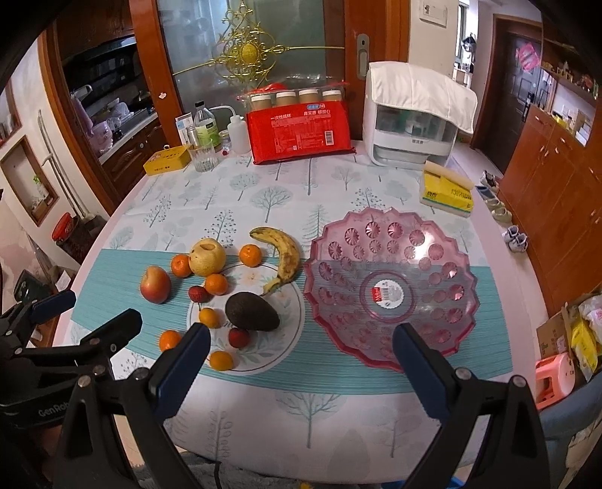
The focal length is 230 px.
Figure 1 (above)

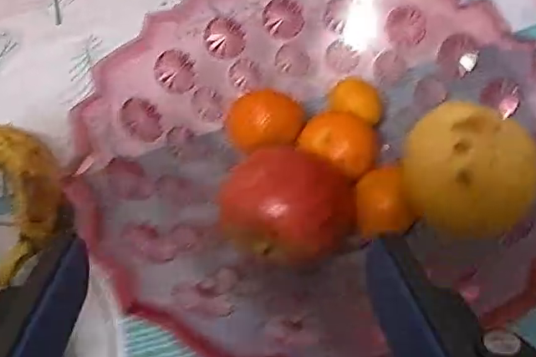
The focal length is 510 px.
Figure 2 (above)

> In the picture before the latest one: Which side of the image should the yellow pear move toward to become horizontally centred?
right
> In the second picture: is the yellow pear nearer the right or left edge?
right
